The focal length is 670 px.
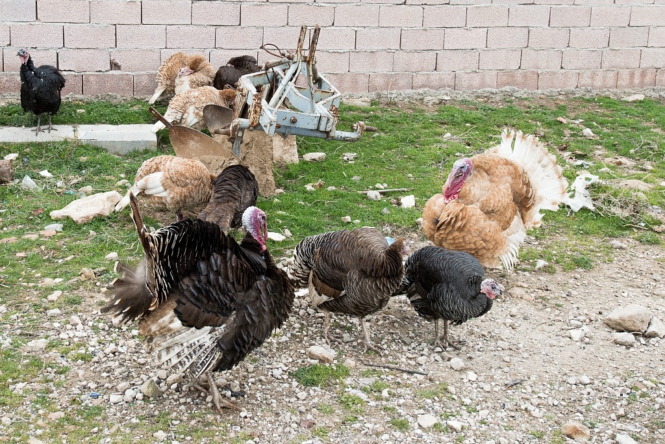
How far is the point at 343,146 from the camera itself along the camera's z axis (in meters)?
9.10

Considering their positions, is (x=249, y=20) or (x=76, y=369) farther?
(x=249, y=20)

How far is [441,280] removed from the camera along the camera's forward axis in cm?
504

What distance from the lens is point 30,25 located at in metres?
9.33

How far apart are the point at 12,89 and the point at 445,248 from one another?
23.3 feet

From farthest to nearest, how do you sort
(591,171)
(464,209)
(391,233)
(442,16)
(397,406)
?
(442,16)
(591,171)
(391,233)
(464,209)
(397,406)

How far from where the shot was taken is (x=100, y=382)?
4402 millimetres

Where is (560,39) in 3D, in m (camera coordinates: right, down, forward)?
(3.81, -3.04, 11.16)

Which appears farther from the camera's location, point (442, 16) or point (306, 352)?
point (442, 16)

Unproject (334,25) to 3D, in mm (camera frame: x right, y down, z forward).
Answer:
(35, -3027, 10250)

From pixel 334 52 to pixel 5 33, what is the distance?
15.5ft

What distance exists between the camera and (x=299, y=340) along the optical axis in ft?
16.9

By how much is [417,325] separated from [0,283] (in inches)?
135

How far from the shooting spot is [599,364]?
494 centimetres

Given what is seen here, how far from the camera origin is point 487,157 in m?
6.04

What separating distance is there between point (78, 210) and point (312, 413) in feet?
11.8

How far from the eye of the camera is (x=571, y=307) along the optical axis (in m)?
5.78

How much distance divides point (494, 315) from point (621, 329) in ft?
3.25

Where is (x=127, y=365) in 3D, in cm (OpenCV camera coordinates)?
(-142, 99, 462)

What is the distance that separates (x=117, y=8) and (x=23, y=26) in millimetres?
1299

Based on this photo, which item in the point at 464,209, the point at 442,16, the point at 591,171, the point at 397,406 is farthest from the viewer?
the point at 442,16

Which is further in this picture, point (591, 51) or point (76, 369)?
point (591, 51)

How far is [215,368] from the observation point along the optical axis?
13.6ft
